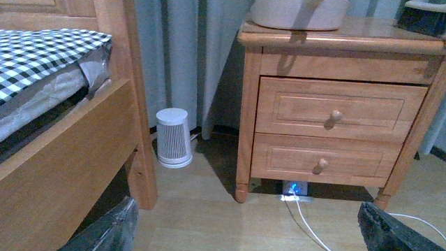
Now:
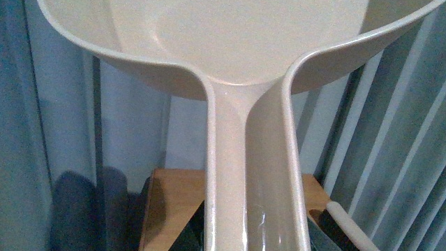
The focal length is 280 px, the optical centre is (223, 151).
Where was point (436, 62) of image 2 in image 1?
out of view
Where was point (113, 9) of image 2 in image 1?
out of view
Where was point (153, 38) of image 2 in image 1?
out of view
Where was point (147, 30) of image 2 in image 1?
out of view
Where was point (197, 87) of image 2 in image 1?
out of view
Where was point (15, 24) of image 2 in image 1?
out of view
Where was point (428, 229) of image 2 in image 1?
out of view
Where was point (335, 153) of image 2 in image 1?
out of view
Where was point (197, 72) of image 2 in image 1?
out of view
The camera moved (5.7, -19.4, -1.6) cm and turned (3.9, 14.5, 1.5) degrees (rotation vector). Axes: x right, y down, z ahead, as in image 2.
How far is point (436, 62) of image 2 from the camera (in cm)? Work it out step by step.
Match in image 1: out of view, so can't triangulate
Depth ~ 67.8 cm
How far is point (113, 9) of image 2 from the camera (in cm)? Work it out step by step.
Match in image 1: out of view, so can't triangulate
Depth ~ 18.4 cm
